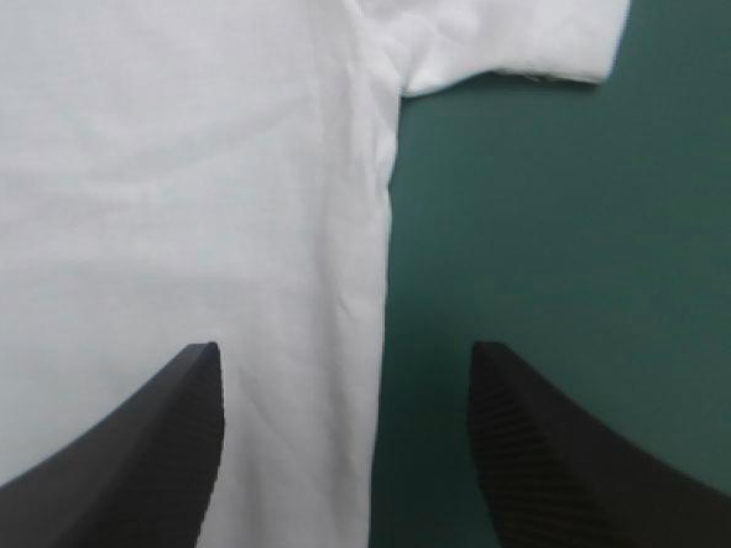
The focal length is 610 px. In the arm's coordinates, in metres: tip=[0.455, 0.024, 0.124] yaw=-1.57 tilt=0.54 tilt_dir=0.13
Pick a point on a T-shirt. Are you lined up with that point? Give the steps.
T-shirt: pixel (168, 128)
Spot straight below the gripper: (350, 373)
Offset right in the image ≈ -0.054 m
Offset up in the image ≈ 0.069 m
Image right, in the arm's axes = (cos(yaw), sin(yaw)) = (cos(-1.57), sin(-1.57)) = (0.001, -1.000)
Image up, in the arm's axes = (-sin(yaw), cos(yaw)) = (1.000, 0.001)
Move = offset right * image right + offset up * image up = -0.054 * (0.001, -1.000) + 0.069 * (1.000, 0.001) = (0.069, 0.054) m
New position = tip + move = (0.455, 0.024) + (0.069, 0.054) = (0.524, 0.078) m
Length of the move = sqrt(0.069^2 + 0.054^2) = 0.088 m
Lined up (within 0.02 m)? 0.088 >= 0.02, so no
